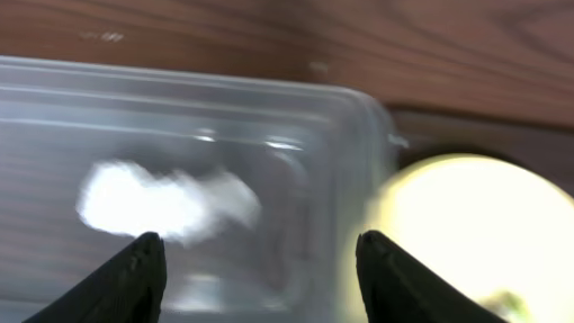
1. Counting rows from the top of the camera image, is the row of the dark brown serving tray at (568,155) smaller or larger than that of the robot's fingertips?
Smaller.
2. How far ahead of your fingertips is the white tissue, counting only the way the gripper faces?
0.120 m.
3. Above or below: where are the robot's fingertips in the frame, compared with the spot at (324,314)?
Above.
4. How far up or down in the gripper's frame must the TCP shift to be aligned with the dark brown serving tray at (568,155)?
Down 0.072 m.
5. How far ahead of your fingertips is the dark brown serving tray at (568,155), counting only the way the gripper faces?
0.165 m.
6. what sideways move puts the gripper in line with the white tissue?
Left 0.053 m.
